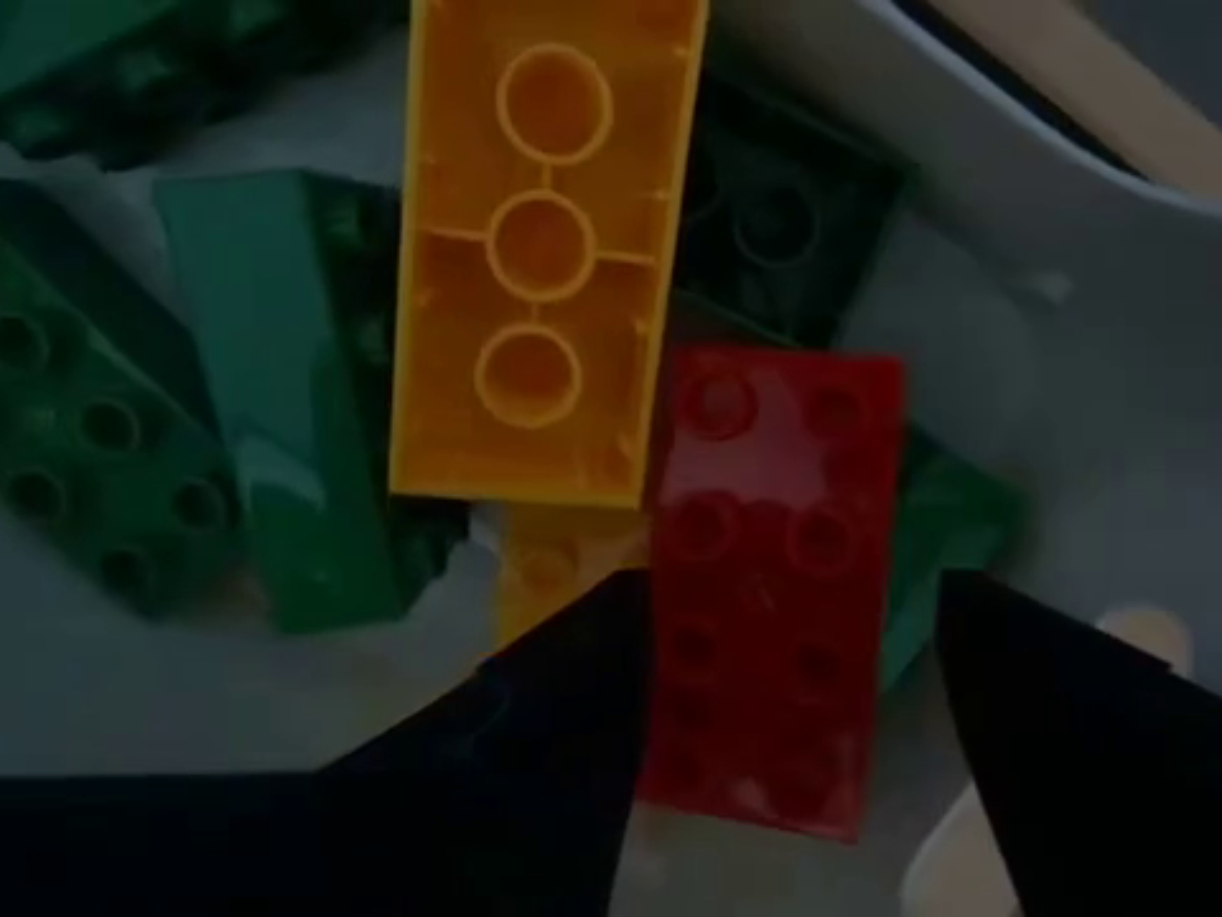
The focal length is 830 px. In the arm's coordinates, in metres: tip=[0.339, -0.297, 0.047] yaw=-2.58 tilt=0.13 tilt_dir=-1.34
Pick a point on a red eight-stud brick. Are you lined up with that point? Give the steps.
Red eight-stud brick: pixel (767, 462)
Spot straight below the gripper: (807, 604)
Error right in the image ≈ -0.006 m
Error up in the image ≈ 0.018 m
Image right, in the arm's axes = (cos(yaw), sin(yaw)) = (cos(-2.58), sin(-2.58)) = (-0.846, -0.533)
Image up, in the arm's axes = (-sin(yaw), cos(yaw)) = (0.533, -0.846)
Move = error right × image right + error up × image up = -0.006 × (-0.846, -0.533) + 0.018 × (0.533, -0.846) = (0.015, -0.012) m
Target = tip + move = (0.339, -0.297) + (0.015, -0.012) = (0.354, -0.309) m
Length of the move = √(0.015² + (-0.012)²) = 0.019 m
Lined up (within 0.02 m)? 0.019 < 0.02, so yes
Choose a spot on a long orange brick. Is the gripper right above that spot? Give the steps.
Long orange brick: pixel (538, 233)
Spot straight below the gripper: (807, 604)
Error right in the image ≈ -0.034 m
Error up in the image ≈ 0.047 m
Image right, in the arm's axes = (cos(yaw), sin(yaw)) = (cos(-2.58), sin(-2.58)) = (-0.846, -0.533)
Image up, in the arm's axes = (-sin(yaw), cos(yaw)) = (0.533, -0.846)
Move = error right × image right + error up × image up = -0.034 × (-0.846, -0.533) + 0.047 × (0.533, -0.846) = (0.054, -0.022) m
Target = tip + move = (0.339, -0.297) + (0.054, -0.022) = (0.393, -0.319) m
Length of the move = √(0.054² + (-0.022)²) = 0.058 m
Lined up (within 0.02 m)? 0.058 ≥ 0.02, so no
